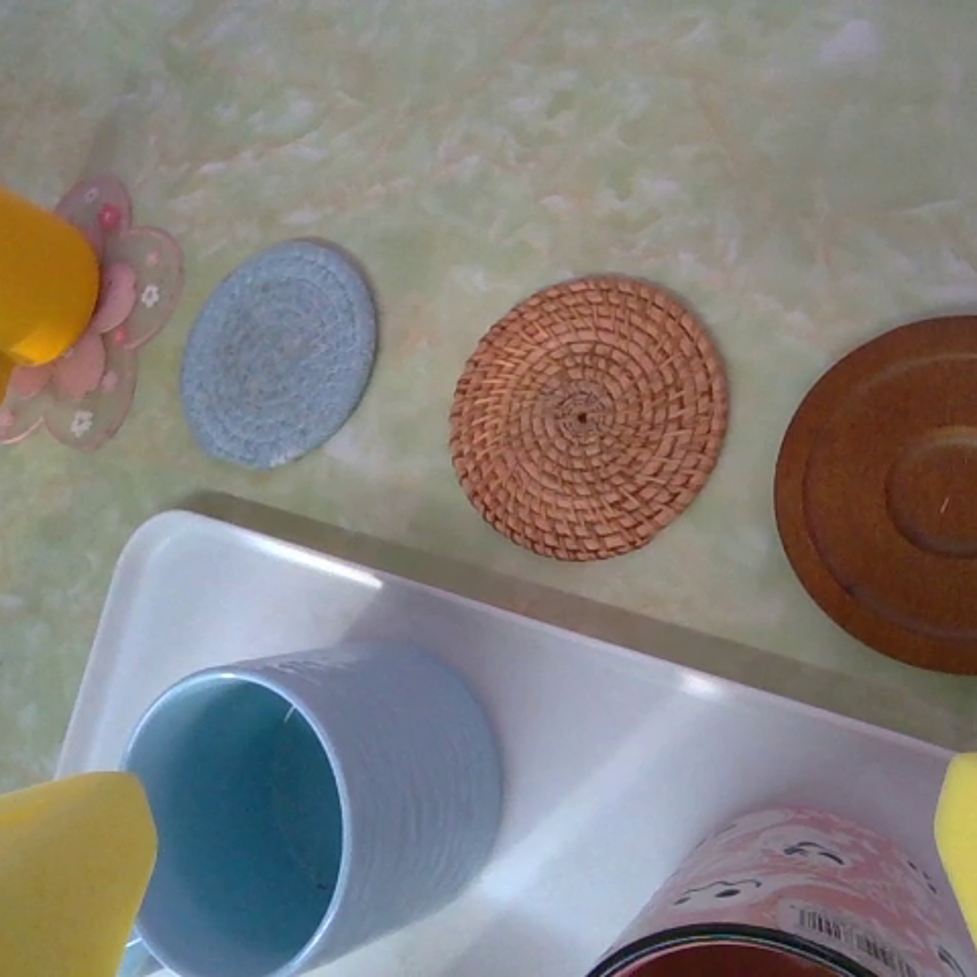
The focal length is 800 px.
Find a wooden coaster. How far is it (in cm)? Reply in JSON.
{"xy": [589, 416], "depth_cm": 29.4}
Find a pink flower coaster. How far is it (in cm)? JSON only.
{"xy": [78, 395], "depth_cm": 40.9}
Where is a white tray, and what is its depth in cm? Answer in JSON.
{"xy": [634, 752], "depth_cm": 26.9}
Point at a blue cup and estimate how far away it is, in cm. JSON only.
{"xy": [371, 794], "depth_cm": 22.0}
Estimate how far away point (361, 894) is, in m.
0.214
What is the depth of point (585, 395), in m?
0.296
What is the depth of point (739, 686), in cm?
25.1
